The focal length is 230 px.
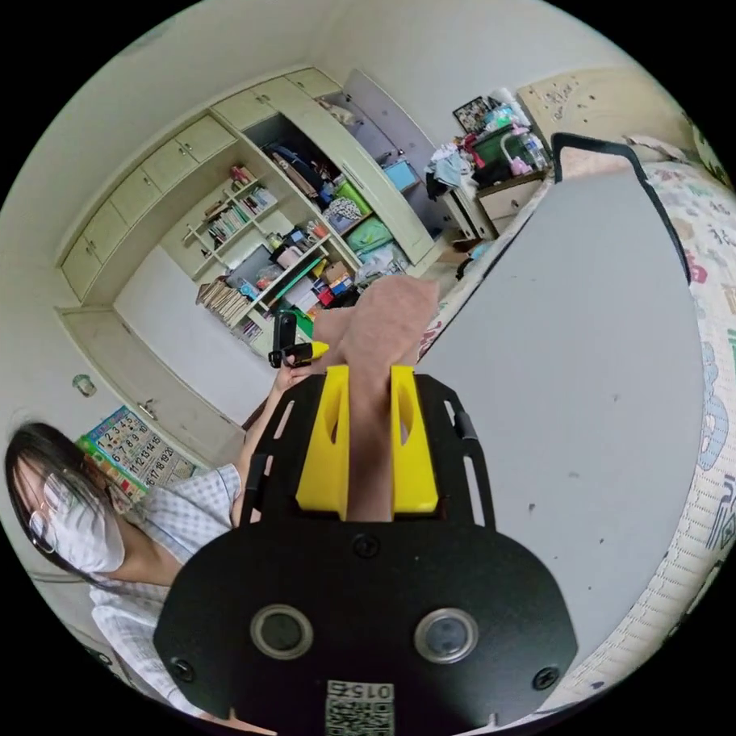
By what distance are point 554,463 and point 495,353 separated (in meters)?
0.205

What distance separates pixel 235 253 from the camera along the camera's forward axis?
211.1cm

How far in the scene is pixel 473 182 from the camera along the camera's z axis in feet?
4.578

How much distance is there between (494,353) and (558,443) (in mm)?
189

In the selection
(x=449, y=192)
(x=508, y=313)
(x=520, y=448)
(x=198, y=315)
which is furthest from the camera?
(x=198, y=315)

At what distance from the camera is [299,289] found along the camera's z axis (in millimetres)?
2263

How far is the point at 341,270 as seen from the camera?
2.175 m

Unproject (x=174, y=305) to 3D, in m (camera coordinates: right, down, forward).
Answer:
(-2.195, -0.715, 1.982)

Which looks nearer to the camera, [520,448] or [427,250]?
[520,448]

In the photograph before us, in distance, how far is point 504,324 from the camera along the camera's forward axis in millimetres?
371

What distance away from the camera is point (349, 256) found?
209.0cm

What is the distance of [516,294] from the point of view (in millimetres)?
398

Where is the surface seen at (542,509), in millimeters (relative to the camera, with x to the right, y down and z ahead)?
(170, 137, 155)

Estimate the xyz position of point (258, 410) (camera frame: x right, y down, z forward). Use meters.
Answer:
(-1.367, 0.522, 2.622)

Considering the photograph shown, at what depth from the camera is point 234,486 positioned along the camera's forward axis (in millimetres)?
427

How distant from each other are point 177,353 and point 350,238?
2347 mm

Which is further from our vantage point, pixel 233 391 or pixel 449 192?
pixel 233 391

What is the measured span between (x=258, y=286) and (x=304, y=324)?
2.005 ft

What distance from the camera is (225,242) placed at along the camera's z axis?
1941 mm

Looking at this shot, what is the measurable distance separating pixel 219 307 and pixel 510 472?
2235 millimetres

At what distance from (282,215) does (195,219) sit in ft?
3.440

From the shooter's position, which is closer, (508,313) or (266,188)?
(508,313)

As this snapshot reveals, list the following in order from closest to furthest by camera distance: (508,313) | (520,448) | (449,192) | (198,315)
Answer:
(520,448) < (508,313) < (449,192) < (198,315)
